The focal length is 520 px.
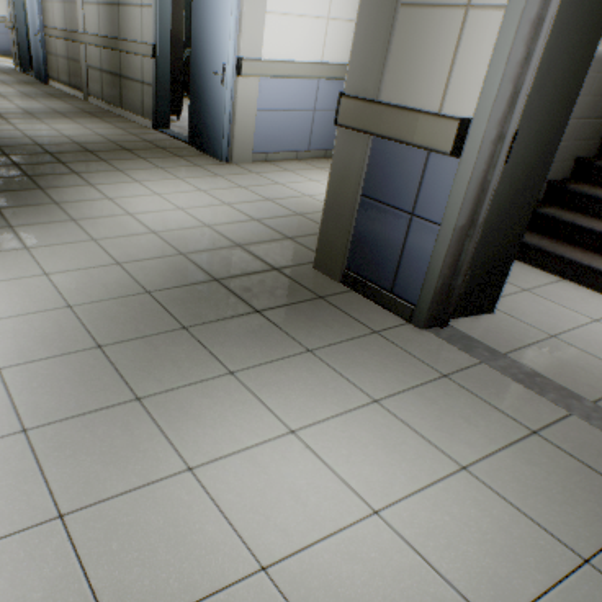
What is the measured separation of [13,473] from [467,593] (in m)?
1.61

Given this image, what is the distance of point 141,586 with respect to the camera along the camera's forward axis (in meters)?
1.45

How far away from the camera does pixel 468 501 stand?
6.66 feet

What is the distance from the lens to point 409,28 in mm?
3083

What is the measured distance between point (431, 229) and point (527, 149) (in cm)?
60

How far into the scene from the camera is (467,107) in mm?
2893

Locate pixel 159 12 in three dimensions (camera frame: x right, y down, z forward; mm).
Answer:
(-2032, -3973, 7598)

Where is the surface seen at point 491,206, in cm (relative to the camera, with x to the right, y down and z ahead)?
(101, -49, 315)

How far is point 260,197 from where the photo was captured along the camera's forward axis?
5.52 meters

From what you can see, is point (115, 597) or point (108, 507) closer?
point (115, 597)

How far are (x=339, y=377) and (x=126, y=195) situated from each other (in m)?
3.33

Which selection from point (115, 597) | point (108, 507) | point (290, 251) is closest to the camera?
point (115, 597)

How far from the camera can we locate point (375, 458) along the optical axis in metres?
2.16

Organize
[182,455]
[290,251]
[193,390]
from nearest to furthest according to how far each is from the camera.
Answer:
[182,455], [193,390], [290,251]

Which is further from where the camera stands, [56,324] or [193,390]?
[56,324]

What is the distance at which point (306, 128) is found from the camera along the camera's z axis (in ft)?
23.9

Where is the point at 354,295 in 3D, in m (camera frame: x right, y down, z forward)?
(0.33, -0.02, 3.62)

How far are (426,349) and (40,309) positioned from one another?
221 centimetres

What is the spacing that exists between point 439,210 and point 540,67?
761 mm

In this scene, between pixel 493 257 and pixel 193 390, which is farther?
pixel 493 257

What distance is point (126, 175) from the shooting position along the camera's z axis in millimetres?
5679

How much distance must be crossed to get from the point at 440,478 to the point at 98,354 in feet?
5.53

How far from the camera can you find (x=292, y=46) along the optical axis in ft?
21.9
